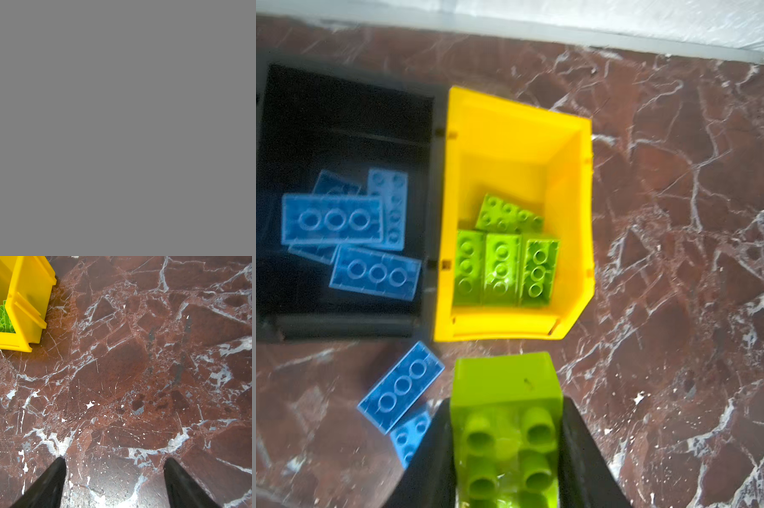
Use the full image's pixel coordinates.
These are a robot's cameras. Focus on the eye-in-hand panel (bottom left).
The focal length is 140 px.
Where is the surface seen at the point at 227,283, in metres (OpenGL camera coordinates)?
(0.151, 0.138, -0.229)

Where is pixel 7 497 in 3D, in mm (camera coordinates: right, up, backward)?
(-190, -173, -209)

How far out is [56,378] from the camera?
0.780ft

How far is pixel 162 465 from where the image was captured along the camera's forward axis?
0.631 feet

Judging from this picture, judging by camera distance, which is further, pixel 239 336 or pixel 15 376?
pixel 15 376

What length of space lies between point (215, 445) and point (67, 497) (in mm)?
214

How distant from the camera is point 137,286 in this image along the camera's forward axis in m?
0.250

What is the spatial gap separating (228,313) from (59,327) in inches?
10.80

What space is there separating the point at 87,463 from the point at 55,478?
0.144 metres

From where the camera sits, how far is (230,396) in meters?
0.199

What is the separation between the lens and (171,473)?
0.284ft

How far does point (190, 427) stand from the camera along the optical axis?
19.7 cm

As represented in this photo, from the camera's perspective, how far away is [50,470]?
0.248 feet

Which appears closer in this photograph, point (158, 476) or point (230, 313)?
point (158, 476)

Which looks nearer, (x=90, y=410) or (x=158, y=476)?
(x=158, y=476)

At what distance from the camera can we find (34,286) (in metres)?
0.225

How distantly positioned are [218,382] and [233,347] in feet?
0.163
